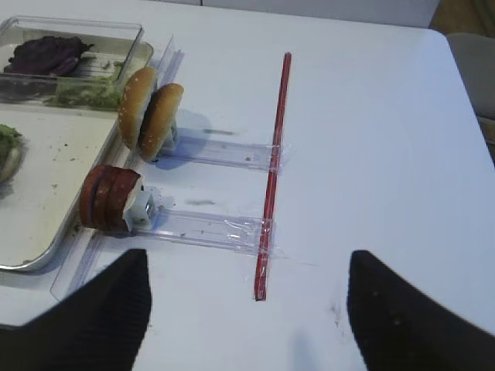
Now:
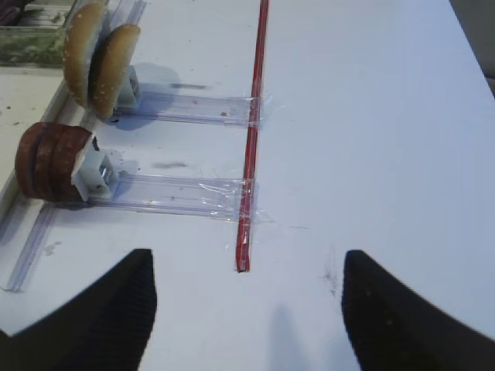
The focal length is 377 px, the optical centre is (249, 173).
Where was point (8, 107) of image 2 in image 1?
[66, 145]
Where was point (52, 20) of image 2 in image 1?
[103, 67]
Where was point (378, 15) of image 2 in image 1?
[389, 72]
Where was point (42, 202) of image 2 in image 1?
[93, 230]
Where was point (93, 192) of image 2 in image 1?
[137, 224]
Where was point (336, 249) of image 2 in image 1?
[341, 286]
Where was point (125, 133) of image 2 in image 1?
[163, 172]
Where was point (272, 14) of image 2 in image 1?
[294, 68]
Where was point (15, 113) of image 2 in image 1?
[71, 150]
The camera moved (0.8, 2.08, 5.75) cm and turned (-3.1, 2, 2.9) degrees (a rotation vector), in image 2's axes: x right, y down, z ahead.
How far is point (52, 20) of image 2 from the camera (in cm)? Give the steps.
In image 1: (103, 67)
Lens distortion: small
Without the rotation = (103, 67) rotated by (3.1, -2, -2.9) degrees = (79, 51)
Shift in y = 51 - 20 = 31 px
Pixels from centre = 51 - 173 = -122 px
Depth = (focal length * move down - pixels from centre * move ahead) / shift = (377 * 2.08 - (-122) * 5.75) / 31 = (784.16 - (-701.5)) / 31 = 1485.66 / 31 = 47.9 cm
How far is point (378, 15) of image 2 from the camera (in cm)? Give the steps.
In image 1: (389, 72)
Lens distortion: small
Without the rotation = (389, 72) rotated by (3.1, -2, -2.9) degrees = (371, 44)
Shift in y = 44 - 15 = 29 px
Pixels from centre = 44 - 173 = -129 px
Depth = (focal length * move down - pixels from centre * move ahead) / shift = (377 * 2.08 - (-129) * 5.75) / 29 = (784.16 - (-741.75)) / 29 = 1525.91 / 29 = 52.6 cm
